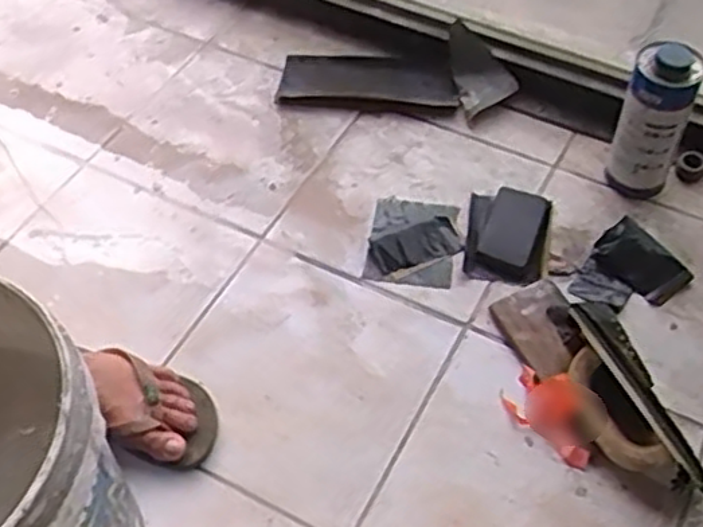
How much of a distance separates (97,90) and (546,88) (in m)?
0.762

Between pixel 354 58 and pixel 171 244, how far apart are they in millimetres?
456

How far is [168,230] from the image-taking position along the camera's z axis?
1184mm

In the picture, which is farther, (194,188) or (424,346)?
(194,188)

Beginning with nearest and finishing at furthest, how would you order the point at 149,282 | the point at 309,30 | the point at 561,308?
the point at 561,308 → the point at 149,282 → the point at 309,30

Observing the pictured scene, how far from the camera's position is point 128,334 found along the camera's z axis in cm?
107.8

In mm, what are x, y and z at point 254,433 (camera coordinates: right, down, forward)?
(-113, 199, 978)

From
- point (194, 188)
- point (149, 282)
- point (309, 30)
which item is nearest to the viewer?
point (149, 282)

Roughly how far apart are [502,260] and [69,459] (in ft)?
2.137

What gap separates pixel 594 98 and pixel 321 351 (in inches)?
22.64

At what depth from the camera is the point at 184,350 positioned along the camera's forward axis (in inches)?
41.21

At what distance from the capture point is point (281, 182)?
122.8cm

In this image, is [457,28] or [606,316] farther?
[457,28]

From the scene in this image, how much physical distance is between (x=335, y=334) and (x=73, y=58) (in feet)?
2.520

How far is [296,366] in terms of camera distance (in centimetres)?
104.5

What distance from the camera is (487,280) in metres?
1.081

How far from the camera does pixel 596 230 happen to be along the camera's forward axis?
3.640 feet

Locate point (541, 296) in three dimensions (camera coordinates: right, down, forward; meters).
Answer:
(0.244, 0.042, 1.055)

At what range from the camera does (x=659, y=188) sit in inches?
44.93

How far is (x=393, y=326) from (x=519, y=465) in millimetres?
241

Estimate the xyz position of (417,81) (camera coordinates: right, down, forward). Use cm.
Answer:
(10.8, -30.0, 135.9)

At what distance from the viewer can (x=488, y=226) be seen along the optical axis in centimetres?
116.2
